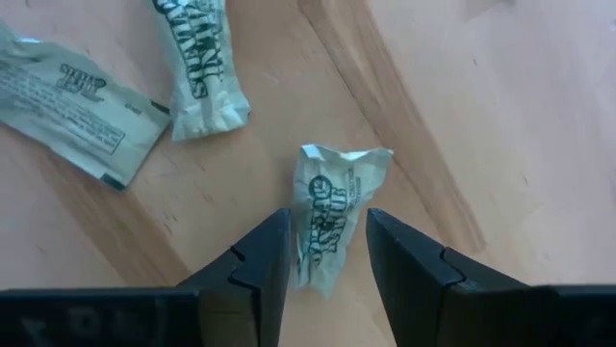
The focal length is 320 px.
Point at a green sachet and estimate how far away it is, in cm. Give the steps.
Position in the image: (334, 224)
Endpoints: (309, 285), (346, 151)
Span in pixels = √((346 - 309)² + (285 - 151)²) = 139 px
Physical span ≈ 4.9 cm
Distance = focal length · physical span / span in pixels = 320 · 4.9 / 139 = 11.3 cm
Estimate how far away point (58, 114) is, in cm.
9.3
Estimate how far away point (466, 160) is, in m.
0.13
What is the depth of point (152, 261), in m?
0.11
